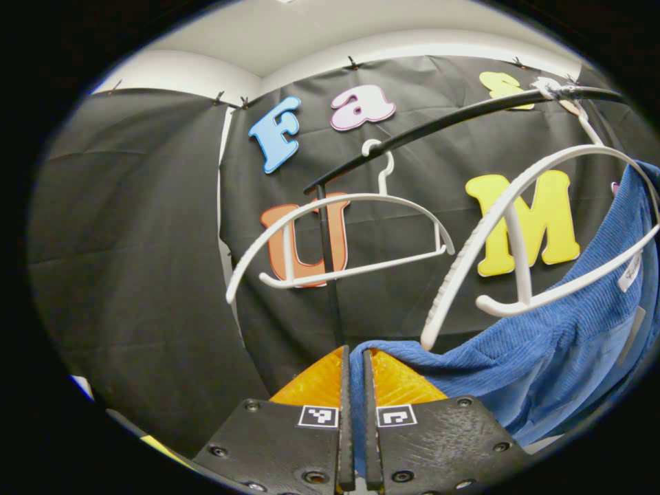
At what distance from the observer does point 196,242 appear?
64.1cm

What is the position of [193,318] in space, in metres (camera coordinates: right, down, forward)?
(-0.447, 0.251, 0.574)

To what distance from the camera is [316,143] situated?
2.060ft

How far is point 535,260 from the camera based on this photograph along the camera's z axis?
1.211 ft

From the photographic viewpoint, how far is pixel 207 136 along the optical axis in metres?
0.693

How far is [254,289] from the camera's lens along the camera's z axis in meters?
0.696

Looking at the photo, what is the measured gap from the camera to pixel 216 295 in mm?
653

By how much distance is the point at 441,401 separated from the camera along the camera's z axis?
0.057 metres

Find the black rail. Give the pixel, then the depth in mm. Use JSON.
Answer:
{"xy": [441, 124], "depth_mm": 174}

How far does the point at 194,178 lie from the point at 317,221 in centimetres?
50.6

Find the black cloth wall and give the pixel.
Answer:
(138, 261)

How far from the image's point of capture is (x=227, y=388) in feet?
1.823

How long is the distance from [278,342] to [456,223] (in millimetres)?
674

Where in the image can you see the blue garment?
(537, 357)

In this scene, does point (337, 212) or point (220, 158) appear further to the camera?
point (220, 158)

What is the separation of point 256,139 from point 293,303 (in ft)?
2.269

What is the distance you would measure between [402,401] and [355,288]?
0.495 metres

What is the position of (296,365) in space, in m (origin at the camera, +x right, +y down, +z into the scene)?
(-0.125, 0.448, 0.639)

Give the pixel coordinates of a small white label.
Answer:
(630,271)

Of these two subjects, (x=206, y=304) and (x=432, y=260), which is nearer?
(x=432, y=260)

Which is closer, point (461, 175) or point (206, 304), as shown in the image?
point (461, 175)
